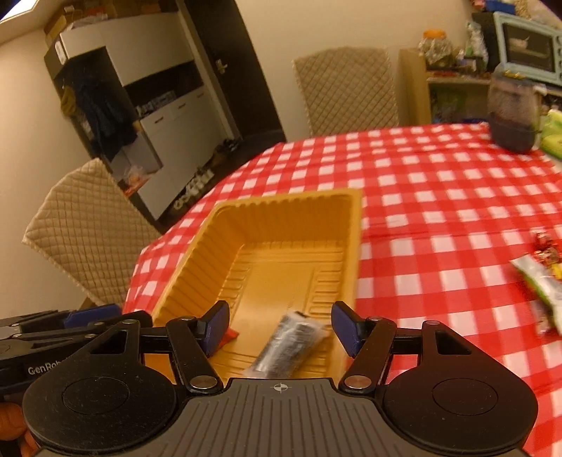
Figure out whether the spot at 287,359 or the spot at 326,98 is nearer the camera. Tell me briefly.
The spot at 287,359, it seems.
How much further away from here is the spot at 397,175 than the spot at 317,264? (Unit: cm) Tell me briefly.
8.5 cm behind.
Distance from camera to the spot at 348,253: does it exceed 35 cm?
No
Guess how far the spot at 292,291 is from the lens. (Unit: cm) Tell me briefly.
The spot at 292,291 sits about 31.5 cm away.
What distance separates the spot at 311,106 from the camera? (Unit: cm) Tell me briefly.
I'd say 108.1 cm.
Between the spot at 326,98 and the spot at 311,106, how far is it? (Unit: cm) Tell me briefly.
8.1 cm or so.
